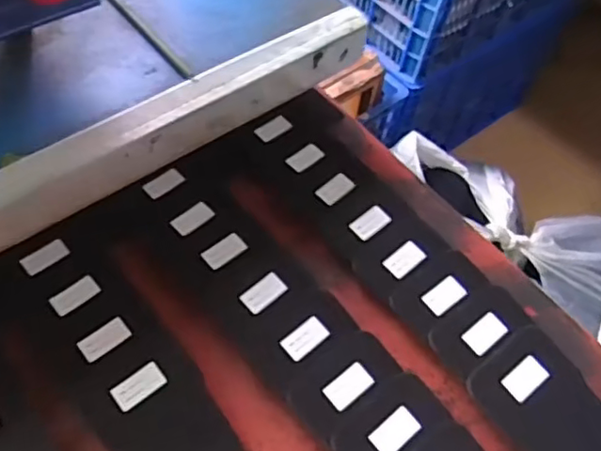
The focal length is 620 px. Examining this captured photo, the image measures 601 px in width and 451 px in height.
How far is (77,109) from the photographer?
518 mm

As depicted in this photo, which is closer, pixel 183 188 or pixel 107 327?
pixel 107 327

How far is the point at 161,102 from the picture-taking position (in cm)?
51.5

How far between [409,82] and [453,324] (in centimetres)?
84.3

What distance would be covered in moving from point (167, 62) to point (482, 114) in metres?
1.295

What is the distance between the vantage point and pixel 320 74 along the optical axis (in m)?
0.607

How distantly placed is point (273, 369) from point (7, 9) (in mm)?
344

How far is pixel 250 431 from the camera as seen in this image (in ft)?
1.651

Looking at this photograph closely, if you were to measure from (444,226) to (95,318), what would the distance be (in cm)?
34.9

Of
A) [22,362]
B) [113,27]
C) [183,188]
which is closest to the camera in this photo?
[22,362]

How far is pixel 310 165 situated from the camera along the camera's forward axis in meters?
0.648

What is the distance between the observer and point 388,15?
1.253 meters

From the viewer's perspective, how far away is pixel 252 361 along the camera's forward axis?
529 millimetres

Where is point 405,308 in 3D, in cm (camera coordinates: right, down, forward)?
(9.3, 7.3, 56.4)

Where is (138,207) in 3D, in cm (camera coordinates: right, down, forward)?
(-15.8, -1.9, 60.1)

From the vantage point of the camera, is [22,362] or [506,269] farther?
[506,269]

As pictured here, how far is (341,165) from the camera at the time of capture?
64.8 cm

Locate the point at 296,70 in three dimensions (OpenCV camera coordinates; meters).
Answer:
(-0.004, -0.148, 0.584)

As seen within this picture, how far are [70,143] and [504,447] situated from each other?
0.422 meters

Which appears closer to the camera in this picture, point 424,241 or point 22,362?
point 22,362

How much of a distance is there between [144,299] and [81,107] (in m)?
0.174

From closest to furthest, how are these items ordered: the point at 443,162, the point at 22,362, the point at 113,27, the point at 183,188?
the point at 22,362, the point at 113,27, the point at 183,188, the point at 443,162

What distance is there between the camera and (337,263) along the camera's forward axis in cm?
59.1
